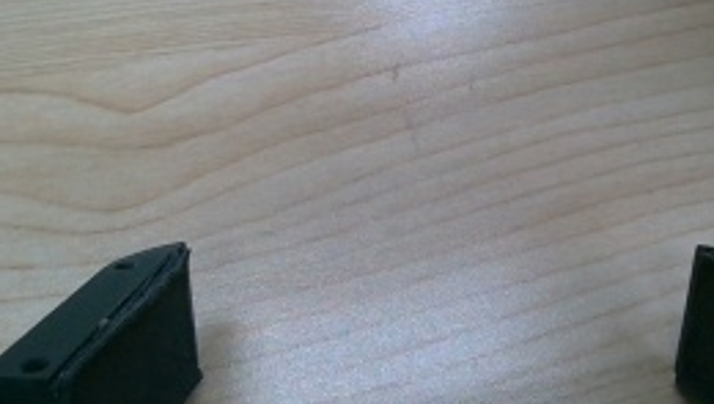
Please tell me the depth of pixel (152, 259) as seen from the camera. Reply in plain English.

In camera coordinates, pixel (152, 259) has a depth of 8.4 cm.

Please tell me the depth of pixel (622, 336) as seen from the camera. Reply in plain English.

In camera coordinates, pixel (622, 336) has a depth of 10.1 cm.

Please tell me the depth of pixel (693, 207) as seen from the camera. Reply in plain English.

In camera coordinates, pixel (693, 207) has a depth of 11.4 cm.

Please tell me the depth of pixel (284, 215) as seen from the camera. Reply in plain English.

In camera coordinates, pixel (284, 215) has a depth of 11.7 cm.

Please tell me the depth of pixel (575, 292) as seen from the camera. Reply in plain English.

In camera coordinates, pixel (575, 292) has a depth of 10.6 cm.

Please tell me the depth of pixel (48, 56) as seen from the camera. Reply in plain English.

In camera coordinates, pixel (48, 56) has a depth of 14.1 cm.

